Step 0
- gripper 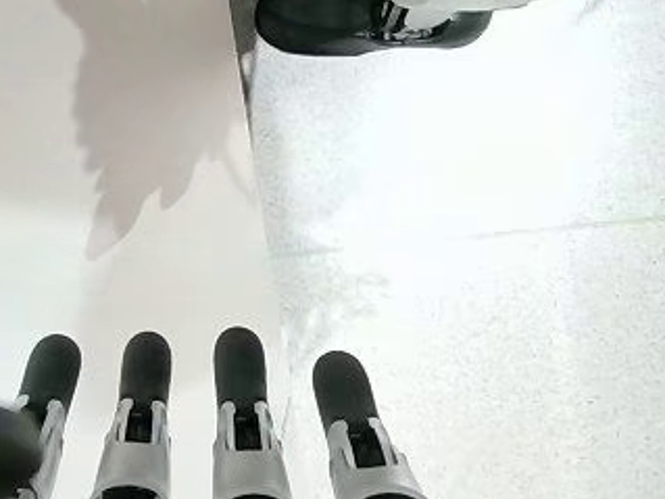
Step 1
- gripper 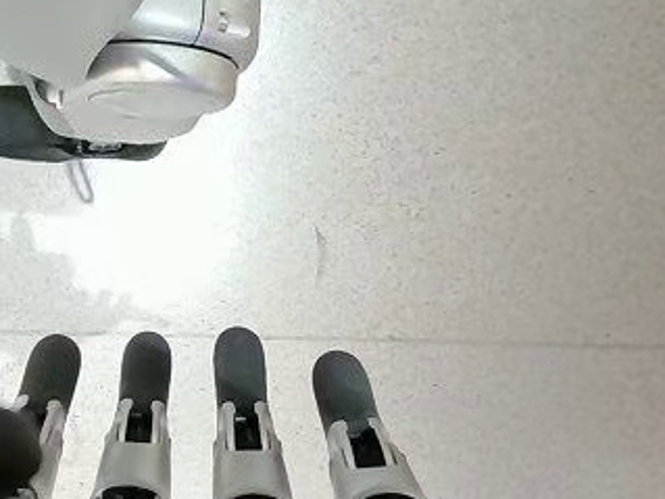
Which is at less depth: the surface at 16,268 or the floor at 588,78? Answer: the surface at 16,268
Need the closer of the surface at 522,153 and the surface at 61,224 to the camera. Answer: the surface at 61,224
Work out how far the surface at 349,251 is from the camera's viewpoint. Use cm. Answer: 68.4 centimetres
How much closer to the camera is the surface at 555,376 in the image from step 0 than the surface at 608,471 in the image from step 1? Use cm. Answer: 16.0 centimetres
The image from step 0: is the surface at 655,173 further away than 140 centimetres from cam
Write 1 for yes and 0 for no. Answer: 0
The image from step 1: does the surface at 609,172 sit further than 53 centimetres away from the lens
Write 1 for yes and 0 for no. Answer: 1
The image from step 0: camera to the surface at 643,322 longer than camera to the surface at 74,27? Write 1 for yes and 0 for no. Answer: 1
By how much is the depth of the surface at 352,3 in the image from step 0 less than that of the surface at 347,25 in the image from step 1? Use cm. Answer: 10.2 centimetres
